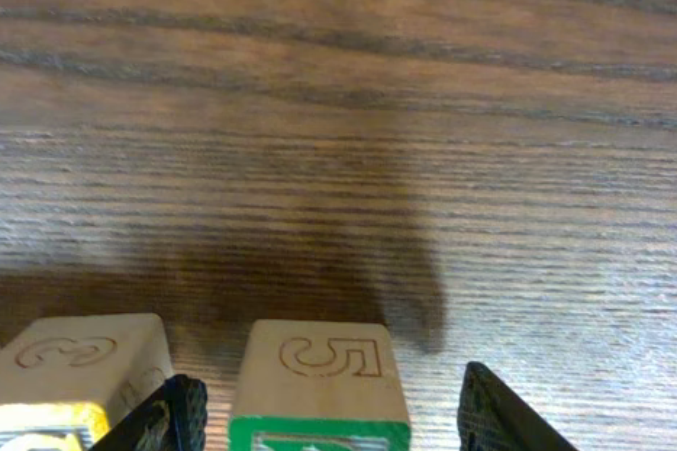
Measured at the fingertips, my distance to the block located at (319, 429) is 1.9 cm.
